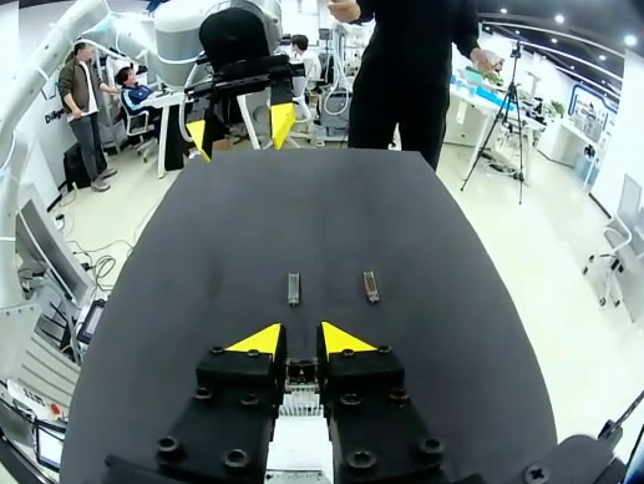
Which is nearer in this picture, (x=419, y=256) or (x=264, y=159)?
(x=419, y=256)

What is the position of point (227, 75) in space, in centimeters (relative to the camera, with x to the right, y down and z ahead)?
(-10.0, -17.8, 22.8)

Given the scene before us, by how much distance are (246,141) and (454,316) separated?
2.56m

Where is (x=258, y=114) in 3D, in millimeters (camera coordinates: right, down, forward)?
(-569, -1157, 2140)

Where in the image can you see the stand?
(295, 464)

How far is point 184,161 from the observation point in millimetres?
1992

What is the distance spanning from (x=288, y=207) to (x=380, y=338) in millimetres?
300

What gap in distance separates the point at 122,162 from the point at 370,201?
10.461 ft

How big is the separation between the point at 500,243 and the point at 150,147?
11.694 feet

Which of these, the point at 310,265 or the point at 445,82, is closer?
the point at 310,265

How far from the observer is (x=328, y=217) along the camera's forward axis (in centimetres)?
48.4

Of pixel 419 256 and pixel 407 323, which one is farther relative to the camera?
pixel 419 256

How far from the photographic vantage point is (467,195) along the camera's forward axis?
6.660 feet

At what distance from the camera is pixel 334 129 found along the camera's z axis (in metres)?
2.36

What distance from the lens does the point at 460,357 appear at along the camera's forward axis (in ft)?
0.94

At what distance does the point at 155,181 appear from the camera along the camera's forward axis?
2.02 metres

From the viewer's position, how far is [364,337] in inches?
12.48

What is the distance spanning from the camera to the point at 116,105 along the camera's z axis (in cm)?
233.2
